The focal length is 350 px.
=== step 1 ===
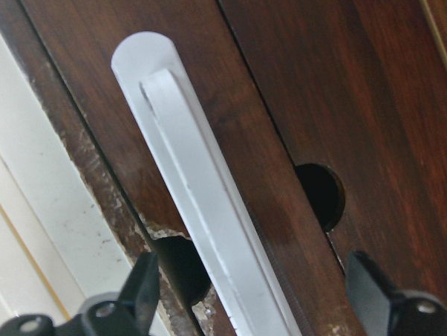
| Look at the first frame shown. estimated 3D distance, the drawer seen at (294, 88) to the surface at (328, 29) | 34 mm. |
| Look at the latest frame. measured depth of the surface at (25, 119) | 158 mm. |
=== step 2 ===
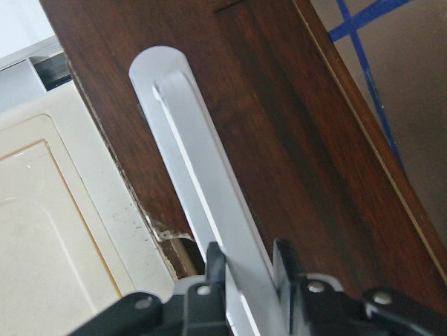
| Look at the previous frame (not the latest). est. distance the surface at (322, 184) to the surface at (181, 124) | 86 mm. |
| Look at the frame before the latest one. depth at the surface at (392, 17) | 175 mm. |
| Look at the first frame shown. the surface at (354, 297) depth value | 132 mm. |
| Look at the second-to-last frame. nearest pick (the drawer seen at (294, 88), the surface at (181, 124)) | The surface at (181, 124). |
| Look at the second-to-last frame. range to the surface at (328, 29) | 172 mm. |
